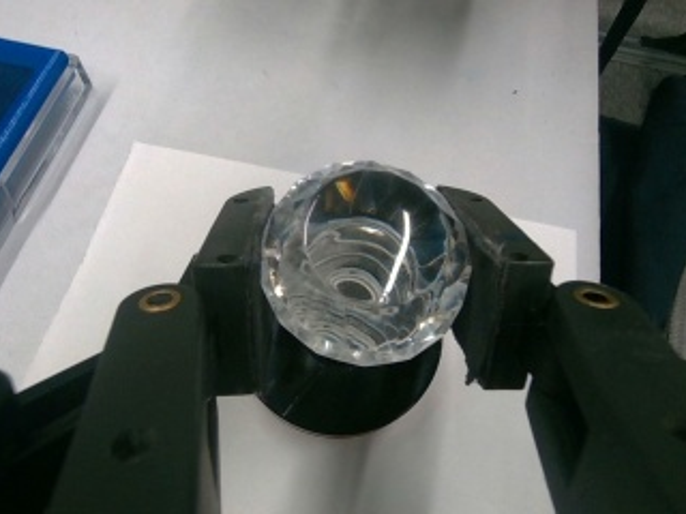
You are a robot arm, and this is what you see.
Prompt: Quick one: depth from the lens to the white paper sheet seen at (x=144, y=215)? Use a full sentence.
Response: In camera coordinates, the white paper sheet seen at (x=144, y=215) has a depth of 0.145 metres.

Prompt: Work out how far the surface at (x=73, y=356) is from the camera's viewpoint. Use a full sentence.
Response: Along the camera's viewing axis, the surface at (x=73, y=356) is 0.126 metres out.

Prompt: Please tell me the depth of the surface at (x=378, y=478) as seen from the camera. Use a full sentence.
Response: The image puts the surface at (x=378, y=478) at a depth of 0.121 metres.

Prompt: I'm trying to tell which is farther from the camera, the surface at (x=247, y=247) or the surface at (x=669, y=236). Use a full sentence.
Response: Depth comparison of the surface at (x=247, y=247) and the surface at (x=669, y=236): the farther is the surface at (x=669, y=236).

